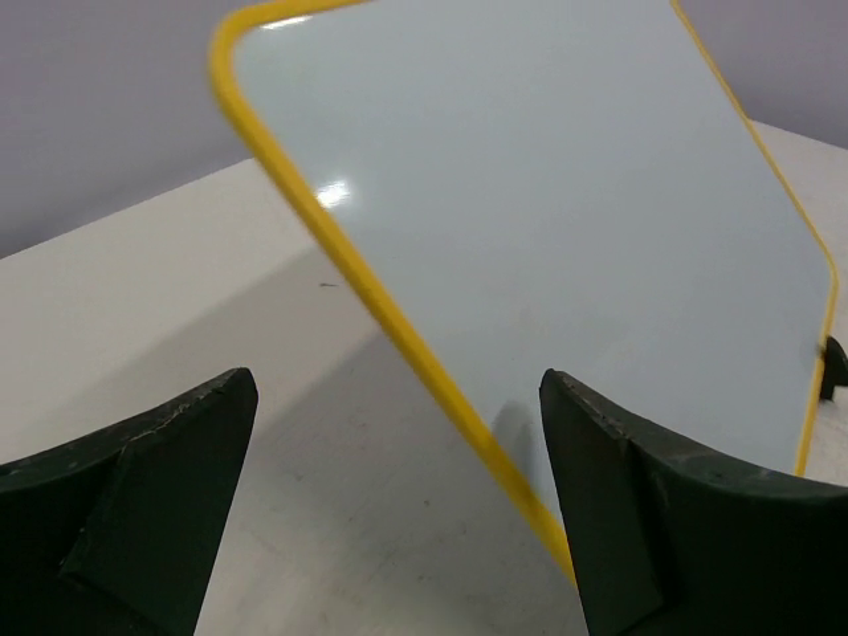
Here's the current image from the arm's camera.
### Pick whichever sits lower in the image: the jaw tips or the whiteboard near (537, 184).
the jaw tips

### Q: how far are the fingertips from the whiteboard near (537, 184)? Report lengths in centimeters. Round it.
10

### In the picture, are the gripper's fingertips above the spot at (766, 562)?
yes

